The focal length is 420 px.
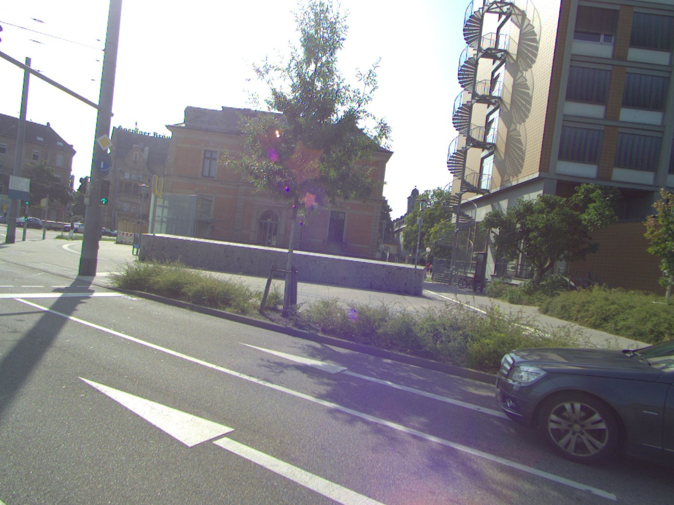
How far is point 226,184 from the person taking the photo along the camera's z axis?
124ft

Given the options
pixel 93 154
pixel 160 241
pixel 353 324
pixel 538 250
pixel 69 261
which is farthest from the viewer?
pixel 538 250

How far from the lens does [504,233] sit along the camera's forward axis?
26.0 meters

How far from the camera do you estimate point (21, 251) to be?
19500 mm

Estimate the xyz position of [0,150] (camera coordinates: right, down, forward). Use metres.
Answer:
(-64.61, -18.81, 76.61)

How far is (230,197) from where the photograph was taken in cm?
3784

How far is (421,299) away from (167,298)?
35.5ft

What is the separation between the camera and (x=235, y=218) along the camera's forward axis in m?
37.9

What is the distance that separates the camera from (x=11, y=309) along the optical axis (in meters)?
6.93

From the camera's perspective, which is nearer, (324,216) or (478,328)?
(478,328)

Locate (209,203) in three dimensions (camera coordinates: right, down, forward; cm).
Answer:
(-965, -358, 3096)

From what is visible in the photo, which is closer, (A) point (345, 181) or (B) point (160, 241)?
(A) point (345, 181)

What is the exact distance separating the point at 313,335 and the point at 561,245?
60.9ft

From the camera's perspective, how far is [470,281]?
36845 millimetres

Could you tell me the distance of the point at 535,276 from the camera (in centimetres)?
2857

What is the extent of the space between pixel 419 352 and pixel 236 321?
3967 mm

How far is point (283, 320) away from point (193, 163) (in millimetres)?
32516

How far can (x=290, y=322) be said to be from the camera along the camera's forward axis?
892 centimetres

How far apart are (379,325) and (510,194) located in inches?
1036

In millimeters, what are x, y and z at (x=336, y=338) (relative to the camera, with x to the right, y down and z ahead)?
(-25, 1596, 7994)

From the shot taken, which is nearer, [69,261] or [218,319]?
[218,319]

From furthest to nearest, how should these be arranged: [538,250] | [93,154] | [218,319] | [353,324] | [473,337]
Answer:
[538,250] > [93,154] > [218,319] > [353,324] > [473,337]

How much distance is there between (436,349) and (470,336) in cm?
77
